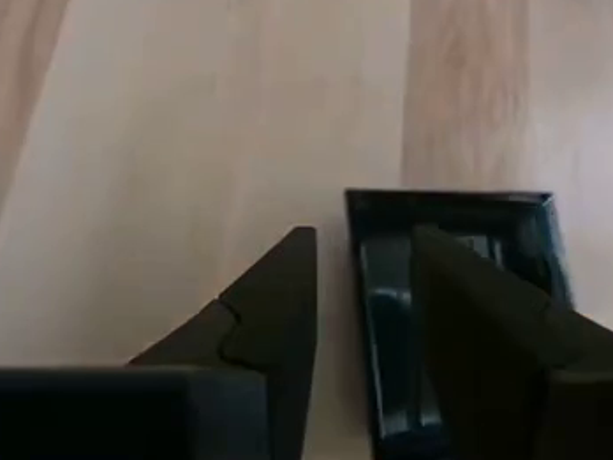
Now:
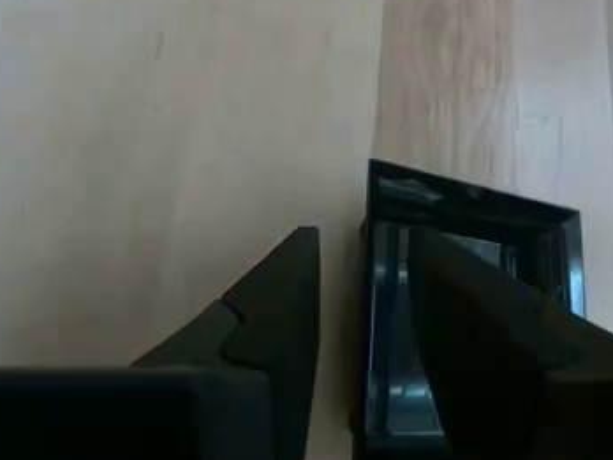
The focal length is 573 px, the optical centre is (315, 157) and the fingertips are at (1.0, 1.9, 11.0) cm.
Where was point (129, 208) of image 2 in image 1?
[186, 229]
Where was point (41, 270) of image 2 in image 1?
[113, 281]
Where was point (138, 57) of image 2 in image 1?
[194, 100]
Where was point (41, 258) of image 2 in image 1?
[114, 271]
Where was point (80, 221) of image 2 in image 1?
[145, 239]
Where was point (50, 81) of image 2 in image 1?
[122, 122]
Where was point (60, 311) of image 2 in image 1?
[127, 314]
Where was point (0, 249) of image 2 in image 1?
[81, 263]
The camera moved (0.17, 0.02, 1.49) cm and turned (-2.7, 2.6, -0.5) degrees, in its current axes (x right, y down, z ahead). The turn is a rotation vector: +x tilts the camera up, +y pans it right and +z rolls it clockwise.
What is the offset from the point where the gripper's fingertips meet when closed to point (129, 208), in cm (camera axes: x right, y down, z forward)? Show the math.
Match in image 1: (186, 229)
Lens distortion: small
With the camera's turn undone = (186, 229) rotated by (2.7, -2.6, 0.5) degrees = (159, 201)
Parallax in x = 159 - 129 = 30 px
Pixels from centre = 159 - 315 = -156 px
Depth = (focal length * move right - pixels from centre * move ahead) / parallax = (573 * 0.17 - (-156) * 1.49) / 30 = (97.41 - (-232.44)) / 30 = 329.85 / 30 = 11.0 cm
Right of the camera = (x - centre x) * depth / focal length = (129 - 315) * 11.0 / 573 = -3.6 cm
Down from the camera = (y - centre y) * depth / focal length = (208 - 157) * 11.0 / 573 = 1.0 cm
From the fingertips = (right, down, depth) - fingertips = (-3.6, 1.0, 11.0) - (1.0, 1.9, 11.0) = (-4.6, -0.9, 0.0) cm
Between the fingers? maybe
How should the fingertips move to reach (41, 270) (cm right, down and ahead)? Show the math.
Match in image 1: (113, 281)
Lens distortion: small
With the camera's turn undone = (113, 281) rotated by (2.7, -2.6, 0.5) degrees = (84, 253)
Parallax in x = 84 - 41 = 43 px
Pixels from centre = 84 - 315 = -231 px
Depth = (focal length * move right - pixels from centre * move ahead) / parallax = (573 * 0.17 - (-231) * 1.49) / 43 = (97.41 - (-344.19)) / 43 = 441.6 / 43 = 10.3 cm
Right of the camera = (x - centre x) * depth / focal length = (41 - 315) * 10.3 / 573 = -4.9 cm
Down from the camera = (y - centre y) * depth / focal length = (270 - 157) * 10.3 / 573 = 2.0 cm
From the fingertips = (right, down, depth) - fingertips = (-4.9, 2.0, 10.3) - (1.0, 1.9, 11.0) = (-5.9, 0.1, -0.7) cm
Between the fingers? no
